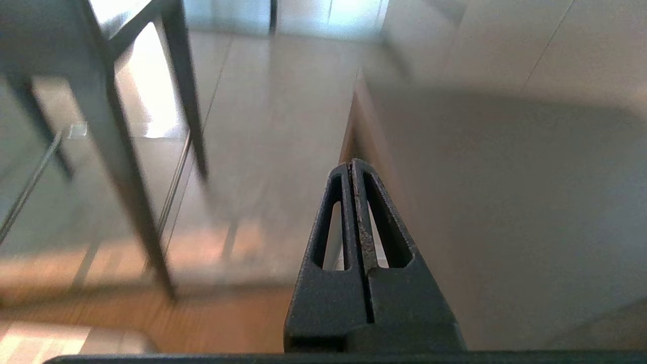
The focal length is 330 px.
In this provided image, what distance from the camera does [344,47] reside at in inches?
81.35

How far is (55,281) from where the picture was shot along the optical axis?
0.737m

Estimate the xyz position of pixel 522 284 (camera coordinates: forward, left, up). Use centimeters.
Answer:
(20.7, -12.6, -6.5)

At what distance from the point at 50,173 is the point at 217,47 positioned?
45.12 inches

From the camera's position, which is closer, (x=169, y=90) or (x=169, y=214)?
(x=169, y=214)

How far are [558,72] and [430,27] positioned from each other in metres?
0.820

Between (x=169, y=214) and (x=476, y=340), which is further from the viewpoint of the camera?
(x=169, y=214)

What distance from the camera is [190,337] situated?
69.1 cm

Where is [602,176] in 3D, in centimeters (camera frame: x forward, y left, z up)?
(31.1, -26.8, 0.7)

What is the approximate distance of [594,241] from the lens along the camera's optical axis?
24.3cm

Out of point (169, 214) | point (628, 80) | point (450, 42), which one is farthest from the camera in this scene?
point (450, 42)

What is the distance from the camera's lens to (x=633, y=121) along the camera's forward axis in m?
0.417

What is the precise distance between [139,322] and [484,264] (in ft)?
2.444

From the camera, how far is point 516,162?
311 millimetres

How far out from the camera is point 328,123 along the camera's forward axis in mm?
1385

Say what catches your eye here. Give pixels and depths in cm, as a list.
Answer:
- stool legs [122,167]: 46.8 cm

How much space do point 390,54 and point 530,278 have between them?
6.667ft

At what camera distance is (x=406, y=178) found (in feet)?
0.903
